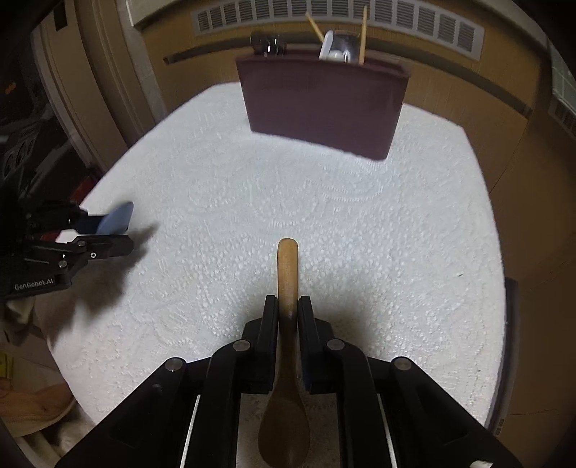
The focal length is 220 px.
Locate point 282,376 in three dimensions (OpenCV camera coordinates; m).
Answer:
(-0.003, 0.072, 0.105)

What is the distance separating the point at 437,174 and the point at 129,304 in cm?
34.1

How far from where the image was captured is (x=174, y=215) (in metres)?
0.196

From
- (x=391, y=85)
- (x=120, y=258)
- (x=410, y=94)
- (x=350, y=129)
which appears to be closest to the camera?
(x=391, y=85)

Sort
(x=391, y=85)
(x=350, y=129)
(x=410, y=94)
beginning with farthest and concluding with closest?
(x=410, y=94), (x=350, y=129), (x=391, y=85)

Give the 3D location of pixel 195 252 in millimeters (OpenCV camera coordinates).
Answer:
(-75, 6, 172)

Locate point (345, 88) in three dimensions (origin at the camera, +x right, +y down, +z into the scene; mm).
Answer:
(55, -145, 164)

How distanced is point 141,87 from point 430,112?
72.8 centimetres

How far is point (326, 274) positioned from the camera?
6.07 inches

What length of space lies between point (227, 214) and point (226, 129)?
0.166 m

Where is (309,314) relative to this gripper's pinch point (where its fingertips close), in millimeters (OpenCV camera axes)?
(10, -2, -25)

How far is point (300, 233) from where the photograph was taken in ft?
0.572

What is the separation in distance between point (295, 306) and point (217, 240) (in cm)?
9.1

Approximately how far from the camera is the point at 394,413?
0.164 feet

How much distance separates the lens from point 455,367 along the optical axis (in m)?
0.104

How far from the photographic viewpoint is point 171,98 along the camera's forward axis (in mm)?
501

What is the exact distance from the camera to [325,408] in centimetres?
10.5

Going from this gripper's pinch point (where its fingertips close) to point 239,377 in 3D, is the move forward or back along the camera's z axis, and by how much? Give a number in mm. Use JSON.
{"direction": "back", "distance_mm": 62}

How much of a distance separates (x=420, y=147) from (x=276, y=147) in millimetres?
189

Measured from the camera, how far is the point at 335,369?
0.071 metres

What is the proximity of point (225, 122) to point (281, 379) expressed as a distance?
0.329m

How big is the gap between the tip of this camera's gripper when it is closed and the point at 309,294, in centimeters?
2.3

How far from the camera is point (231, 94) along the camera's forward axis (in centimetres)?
36.2

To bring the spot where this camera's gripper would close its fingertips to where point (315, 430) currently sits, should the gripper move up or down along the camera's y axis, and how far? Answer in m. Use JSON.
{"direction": "down", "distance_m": 0.076}

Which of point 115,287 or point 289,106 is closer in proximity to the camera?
point 115,287

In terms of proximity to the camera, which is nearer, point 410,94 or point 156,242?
point 156,242

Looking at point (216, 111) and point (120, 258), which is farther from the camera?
point (216, 111)
